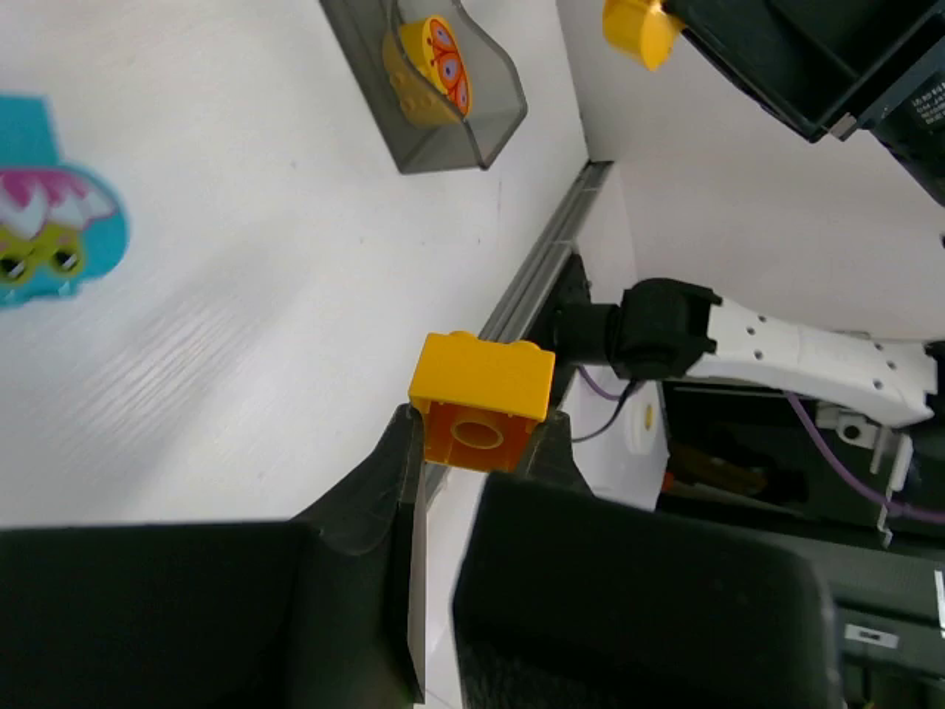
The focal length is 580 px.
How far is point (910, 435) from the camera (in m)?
0.510
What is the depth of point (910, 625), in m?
3.259
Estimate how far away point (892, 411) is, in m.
0.498
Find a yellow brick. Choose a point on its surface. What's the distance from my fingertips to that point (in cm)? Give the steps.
Where the fingertips would meet: at (448, 424), depth ≈ 14.9 cm
Yellow brick: at (480, 378), depth ≈ 13.3 cm
Forward = object depth - fingertip depth = 13.3 - 14.9 = -1.6 cm
Right of the fingertips ≈ 0.8 cm
Down from the fingertips ≈ -1.2 cm
Straight-line distance = sqrt(forward^2 + right^2 + down^2) = sqrt((-1.6)^2 + 0.8^2 + (-1.2)^2) = 2.2 cm
